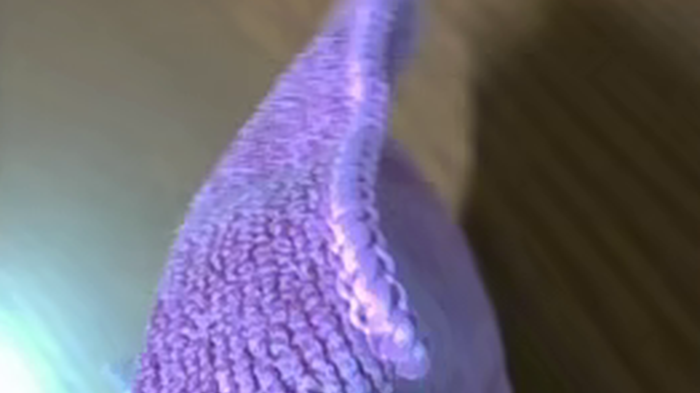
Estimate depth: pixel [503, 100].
0.346m or so.

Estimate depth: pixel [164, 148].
0.345m or so.

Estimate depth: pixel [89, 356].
0.334m or so.

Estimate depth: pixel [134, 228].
0.341m or so.

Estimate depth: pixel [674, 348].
0.333m or so.

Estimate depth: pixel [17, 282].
0.339m or so.

